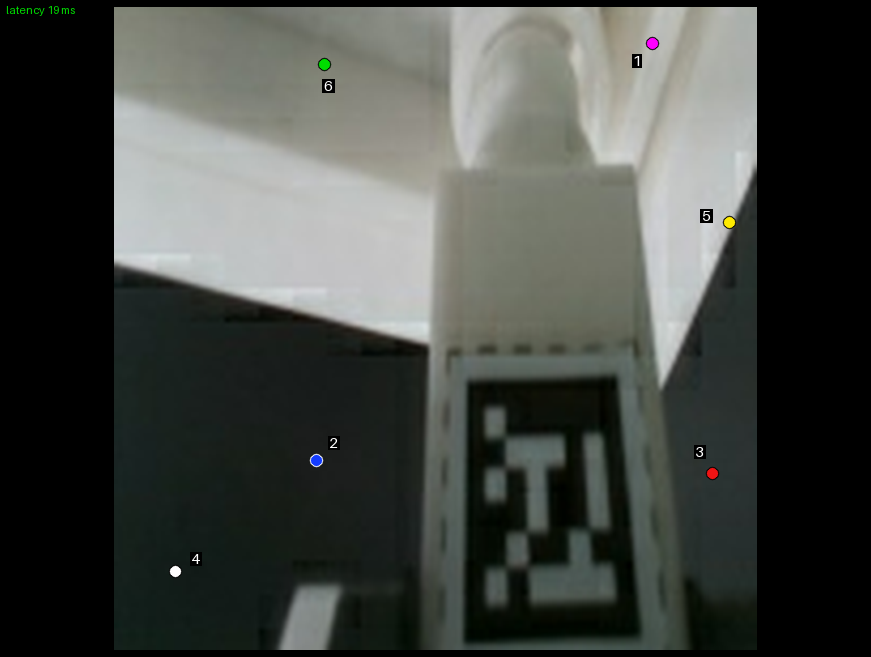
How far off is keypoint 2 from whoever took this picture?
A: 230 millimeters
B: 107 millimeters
A

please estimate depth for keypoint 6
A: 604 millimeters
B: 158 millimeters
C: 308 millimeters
B

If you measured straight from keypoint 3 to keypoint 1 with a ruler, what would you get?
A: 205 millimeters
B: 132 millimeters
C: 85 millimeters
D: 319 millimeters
B

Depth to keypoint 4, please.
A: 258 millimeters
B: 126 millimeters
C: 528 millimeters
A

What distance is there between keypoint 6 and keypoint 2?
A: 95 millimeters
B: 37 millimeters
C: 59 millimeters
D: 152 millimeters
A

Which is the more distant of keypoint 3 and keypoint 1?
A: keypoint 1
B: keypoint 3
B

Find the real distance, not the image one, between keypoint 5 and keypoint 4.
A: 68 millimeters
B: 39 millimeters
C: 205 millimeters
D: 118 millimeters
C

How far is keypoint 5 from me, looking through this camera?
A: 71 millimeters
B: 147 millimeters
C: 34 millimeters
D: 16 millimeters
B

